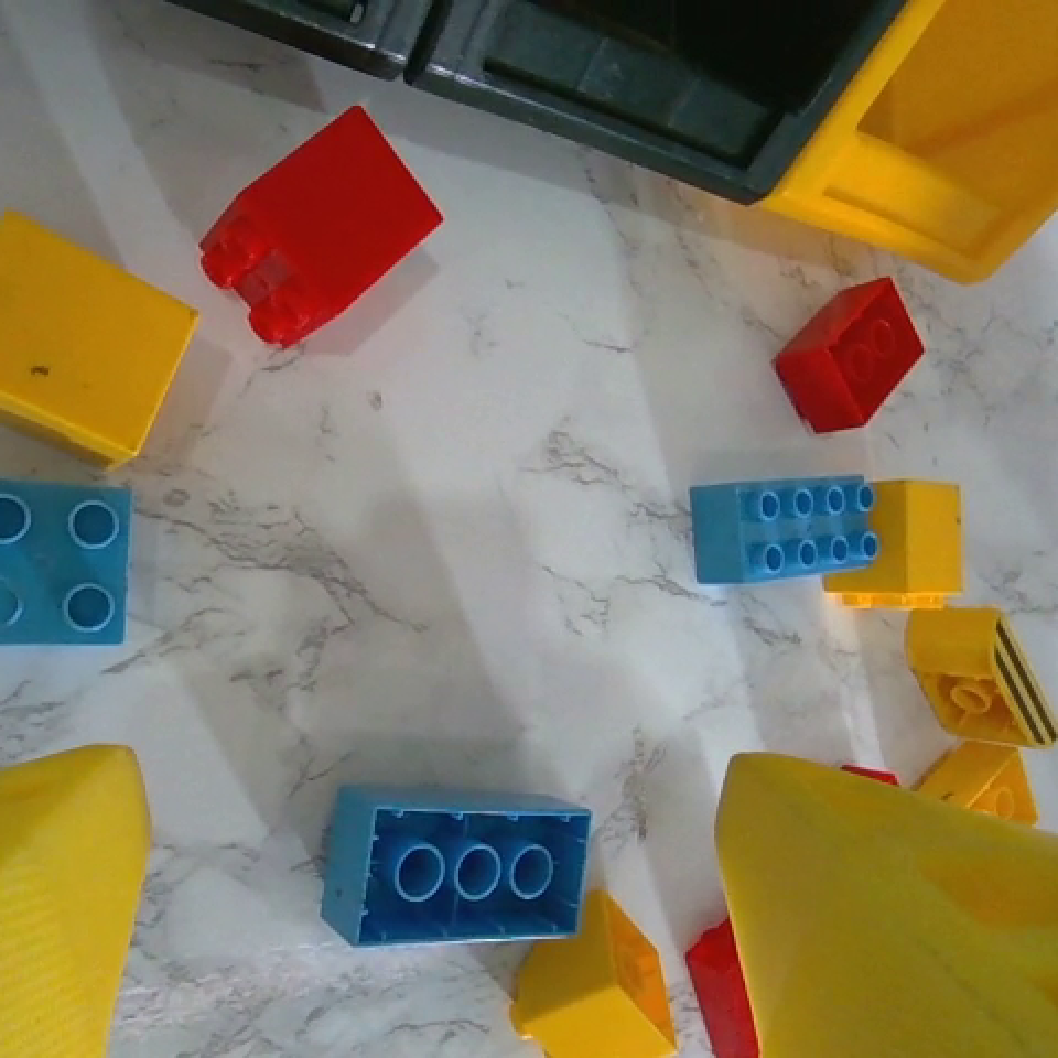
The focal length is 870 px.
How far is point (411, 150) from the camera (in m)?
0.231
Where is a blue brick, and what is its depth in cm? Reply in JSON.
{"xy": [455, 865], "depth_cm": 20.1}
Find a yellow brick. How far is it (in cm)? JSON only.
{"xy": [984, 675], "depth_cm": 30.4}
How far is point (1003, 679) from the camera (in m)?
0.305
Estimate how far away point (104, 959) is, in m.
0.085
